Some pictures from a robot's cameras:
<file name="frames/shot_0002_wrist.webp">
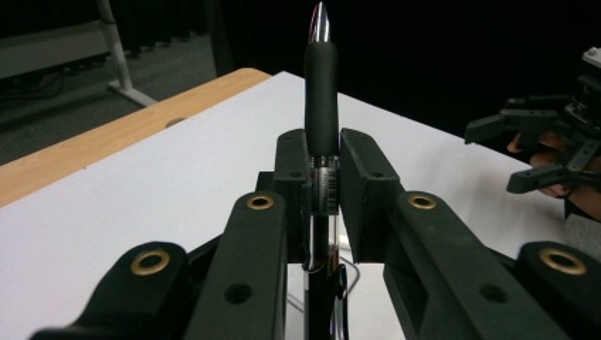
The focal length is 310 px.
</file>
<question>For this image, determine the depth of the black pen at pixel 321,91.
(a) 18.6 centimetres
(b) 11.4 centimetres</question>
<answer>b</answer>
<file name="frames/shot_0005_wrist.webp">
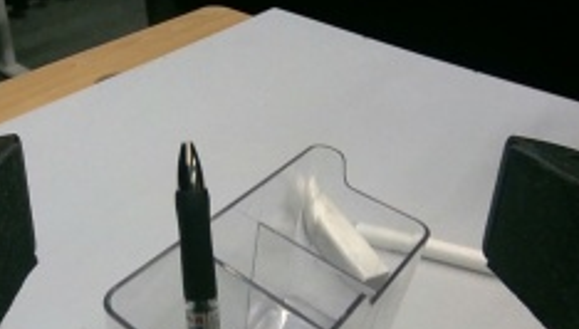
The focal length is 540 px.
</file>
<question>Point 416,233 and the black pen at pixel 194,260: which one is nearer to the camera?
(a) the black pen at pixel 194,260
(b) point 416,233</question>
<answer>a</answer>
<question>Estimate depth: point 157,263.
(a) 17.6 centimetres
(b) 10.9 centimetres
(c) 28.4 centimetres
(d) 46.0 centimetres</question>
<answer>a</answer>
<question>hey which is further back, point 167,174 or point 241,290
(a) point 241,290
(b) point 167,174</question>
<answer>b</answer>
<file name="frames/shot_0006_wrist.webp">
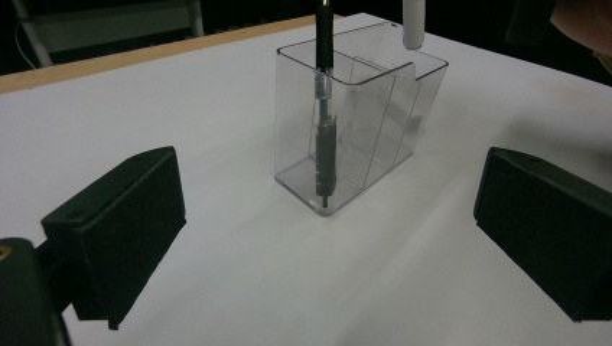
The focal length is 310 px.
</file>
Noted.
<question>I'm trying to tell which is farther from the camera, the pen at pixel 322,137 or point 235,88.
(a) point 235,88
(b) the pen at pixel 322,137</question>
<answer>a</answer>
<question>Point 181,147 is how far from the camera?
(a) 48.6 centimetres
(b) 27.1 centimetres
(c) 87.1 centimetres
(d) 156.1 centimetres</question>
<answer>b</answer>
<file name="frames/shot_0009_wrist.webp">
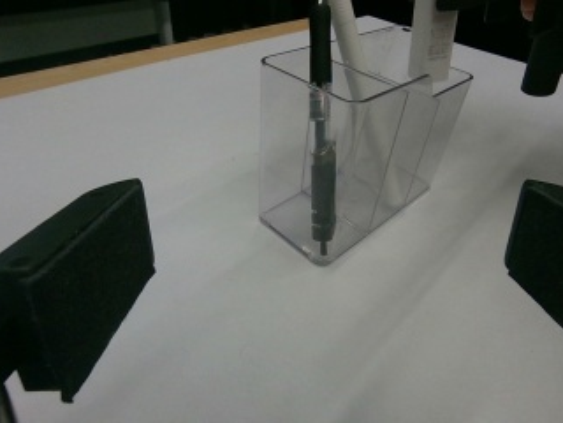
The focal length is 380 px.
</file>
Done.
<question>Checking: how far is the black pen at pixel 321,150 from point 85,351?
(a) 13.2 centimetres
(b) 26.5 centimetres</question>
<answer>a</answer>
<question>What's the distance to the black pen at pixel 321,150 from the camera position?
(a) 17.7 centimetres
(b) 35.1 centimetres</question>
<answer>a</answer>
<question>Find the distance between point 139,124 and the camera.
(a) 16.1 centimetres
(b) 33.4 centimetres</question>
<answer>b</answer>
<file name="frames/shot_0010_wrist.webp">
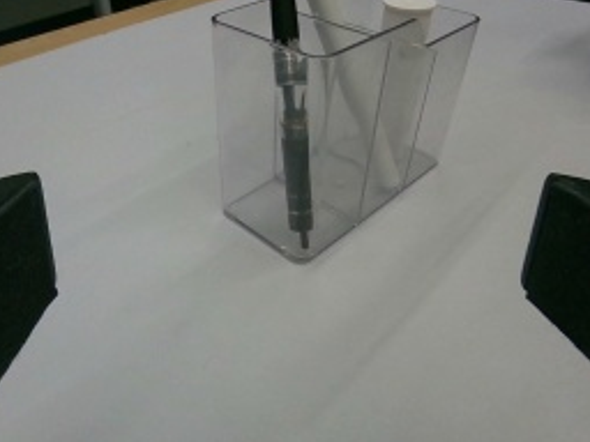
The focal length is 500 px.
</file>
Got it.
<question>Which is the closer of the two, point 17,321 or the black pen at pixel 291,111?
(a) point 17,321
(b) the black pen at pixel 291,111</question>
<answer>a</answer>
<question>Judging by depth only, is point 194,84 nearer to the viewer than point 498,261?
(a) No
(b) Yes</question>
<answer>a</answer>
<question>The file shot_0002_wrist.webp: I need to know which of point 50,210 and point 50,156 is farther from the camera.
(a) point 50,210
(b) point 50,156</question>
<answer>b</answer>
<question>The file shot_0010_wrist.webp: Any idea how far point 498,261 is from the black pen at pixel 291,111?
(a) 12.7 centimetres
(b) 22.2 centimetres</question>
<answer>a</answer>
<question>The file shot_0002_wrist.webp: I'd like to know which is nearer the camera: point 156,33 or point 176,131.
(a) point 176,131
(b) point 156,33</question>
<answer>a</answer>
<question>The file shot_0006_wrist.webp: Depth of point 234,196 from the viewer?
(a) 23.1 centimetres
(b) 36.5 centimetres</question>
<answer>a</answer>
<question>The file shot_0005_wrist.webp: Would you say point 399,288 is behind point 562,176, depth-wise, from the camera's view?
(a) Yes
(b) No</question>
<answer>a</answer>
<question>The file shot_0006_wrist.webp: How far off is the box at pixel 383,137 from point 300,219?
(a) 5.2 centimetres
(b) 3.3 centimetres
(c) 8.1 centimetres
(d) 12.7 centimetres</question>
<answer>c</answer>
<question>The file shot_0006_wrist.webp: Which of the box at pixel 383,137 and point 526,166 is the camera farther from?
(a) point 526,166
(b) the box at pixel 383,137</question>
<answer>b</answer>
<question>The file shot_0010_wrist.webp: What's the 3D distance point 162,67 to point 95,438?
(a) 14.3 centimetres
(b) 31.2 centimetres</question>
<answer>b</answer>
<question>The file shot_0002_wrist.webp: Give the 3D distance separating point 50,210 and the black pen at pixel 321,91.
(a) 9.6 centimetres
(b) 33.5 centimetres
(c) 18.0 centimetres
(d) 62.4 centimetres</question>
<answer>b</answer>
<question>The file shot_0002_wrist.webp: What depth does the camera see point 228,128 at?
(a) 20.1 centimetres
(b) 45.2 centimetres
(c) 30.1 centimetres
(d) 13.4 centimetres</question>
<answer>b</answer>
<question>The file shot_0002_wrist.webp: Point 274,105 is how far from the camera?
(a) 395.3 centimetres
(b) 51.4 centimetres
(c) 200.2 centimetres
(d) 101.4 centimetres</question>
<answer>b</answer>
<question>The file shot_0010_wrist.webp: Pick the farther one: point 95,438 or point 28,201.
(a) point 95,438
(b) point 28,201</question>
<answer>a</answer>
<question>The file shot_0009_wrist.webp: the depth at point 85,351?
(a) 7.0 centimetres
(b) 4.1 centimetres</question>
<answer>a</answer>
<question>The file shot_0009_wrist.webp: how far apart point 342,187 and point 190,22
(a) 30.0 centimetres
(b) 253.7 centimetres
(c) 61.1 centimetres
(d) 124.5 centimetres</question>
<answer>b</answer>
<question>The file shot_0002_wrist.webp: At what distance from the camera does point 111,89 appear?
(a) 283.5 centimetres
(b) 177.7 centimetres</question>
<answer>b</answer>
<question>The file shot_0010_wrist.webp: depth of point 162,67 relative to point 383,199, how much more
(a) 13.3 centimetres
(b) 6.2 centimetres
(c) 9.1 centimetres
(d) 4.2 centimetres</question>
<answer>a</answer>
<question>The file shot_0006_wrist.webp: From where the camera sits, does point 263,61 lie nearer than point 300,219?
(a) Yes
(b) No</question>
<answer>b</answer>
